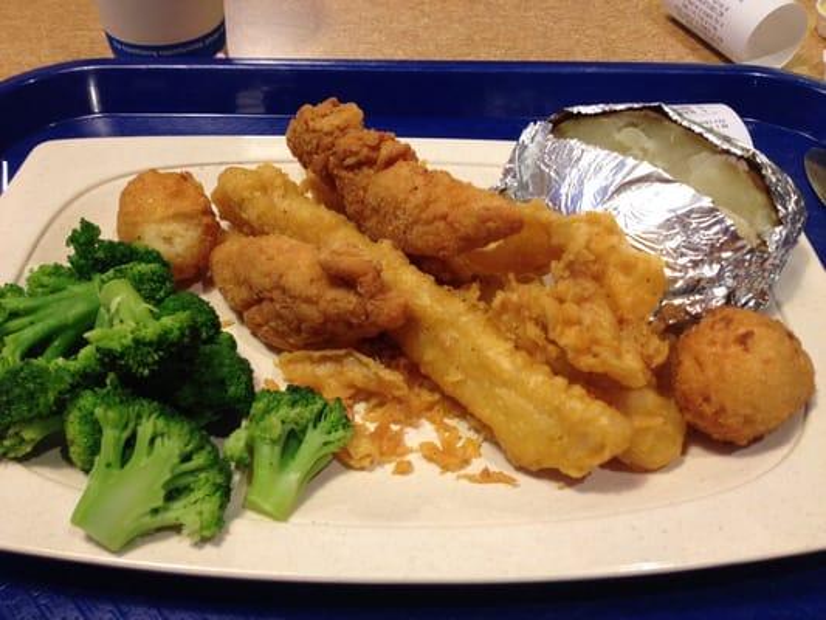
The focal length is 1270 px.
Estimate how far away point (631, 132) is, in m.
0.435
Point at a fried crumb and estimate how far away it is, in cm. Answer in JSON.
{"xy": [488, 478], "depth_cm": 39.0}
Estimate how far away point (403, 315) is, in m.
0.403
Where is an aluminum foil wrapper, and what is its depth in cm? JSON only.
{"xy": [662, 210], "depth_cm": 40.6}
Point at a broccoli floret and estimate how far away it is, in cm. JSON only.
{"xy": [151, 475], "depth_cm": 36.6}
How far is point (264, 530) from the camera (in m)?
0.364
